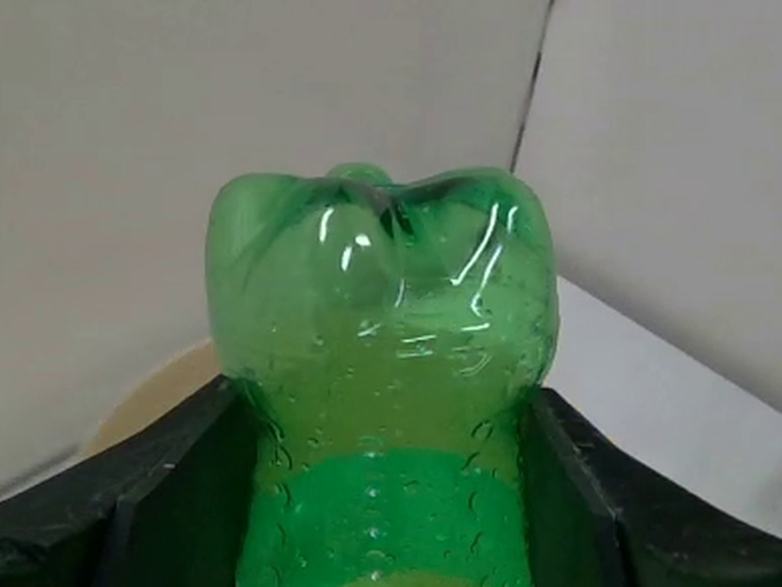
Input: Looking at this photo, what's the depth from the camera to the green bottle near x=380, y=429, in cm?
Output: 12
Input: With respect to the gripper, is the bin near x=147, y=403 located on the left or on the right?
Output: left
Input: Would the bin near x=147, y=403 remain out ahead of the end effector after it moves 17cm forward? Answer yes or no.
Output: no
